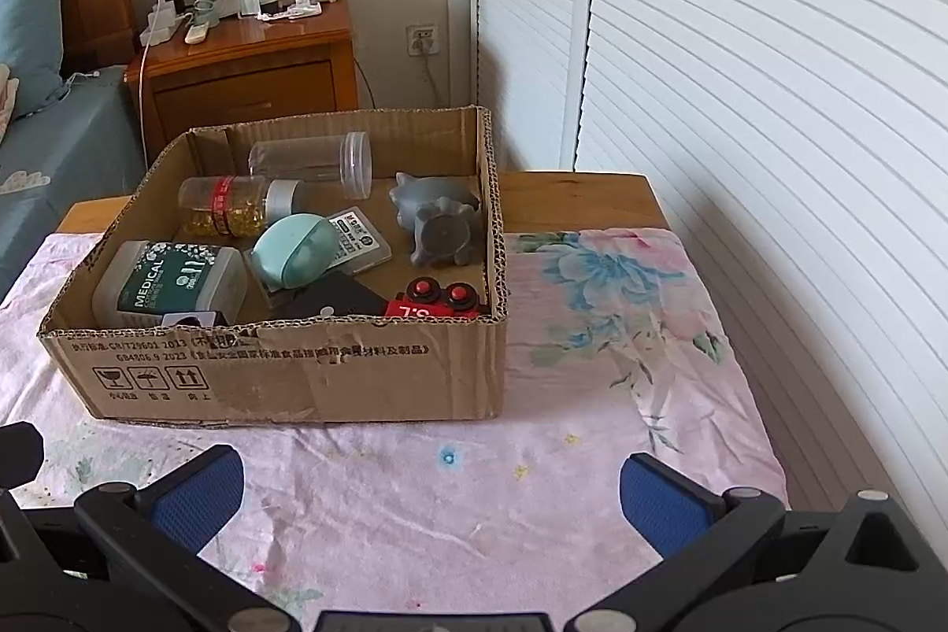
(1) How far would I have to move to get from the teal egg-shaped case seen at (297, 249) to the wooden nightstand seen at (249, 71) in a straight line? (in centimeters) No need to be exact.
Solution: About 87 cm apart.
(2) How far back from the lens is the wooden nightstand seen at (249, 71)? (in centimeters) No need to be exact.
Solution: The camera is 104 cm from the wooden nightstand seen at (249, 71).
(3) Find the true width of the teal egg-shaped case seen at (297, 249). (in centimeters) No need to be exact.
Solution: 6 cm, roughly.
(4) Camera-wise, the teal egg-shaped case seen at (297, 249) or the shallow cardboard box seen at (297, 378), which is closer?
Solution: The shallow cardboard box, it seems.
